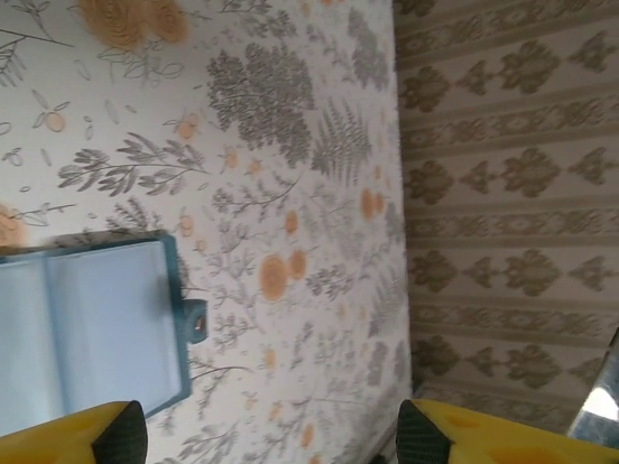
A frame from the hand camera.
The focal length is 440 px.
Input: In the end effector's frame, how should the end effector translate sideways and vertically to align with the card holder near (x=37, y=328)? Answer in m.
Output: Move the gripper 0.104 meters to the left and 0.041 meters down.
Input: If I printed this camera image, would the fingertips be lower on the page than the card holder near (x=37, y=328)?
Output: Yes.
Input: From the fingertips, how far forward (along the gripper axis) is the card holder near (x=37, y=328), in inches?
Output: Around 3.7 inches forward.
